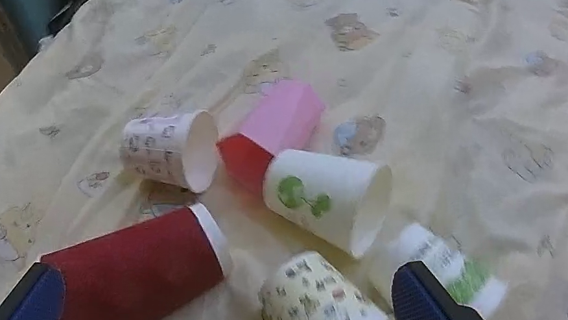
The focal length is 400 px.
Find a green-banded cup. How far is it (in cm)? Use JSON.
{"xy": [445, 266], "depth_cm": 21.3}
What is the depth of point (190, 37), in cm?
51.4
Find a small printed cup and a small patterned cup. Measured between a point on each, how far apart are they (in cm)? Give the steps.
Small printed cup: pixel (173, 149), depth ≈ 32.0 cm
Small patterned cup: pixel (322, 315), depth ≈ 21.3 cm
Gap across the image ≈ 13.8 cm
Depth gap = 32.0 − 21.3 = 10.7 cm
Straight-line distance = √(gap across the image² + depth gap²) = √(13.8² + 10.7²) = 17.5 cm
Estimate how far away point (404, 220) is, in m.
0.29
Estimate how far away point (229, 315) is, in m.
0.28
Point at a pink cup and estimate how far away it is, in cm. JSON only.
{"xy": [277, 123], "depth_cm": 32.9}
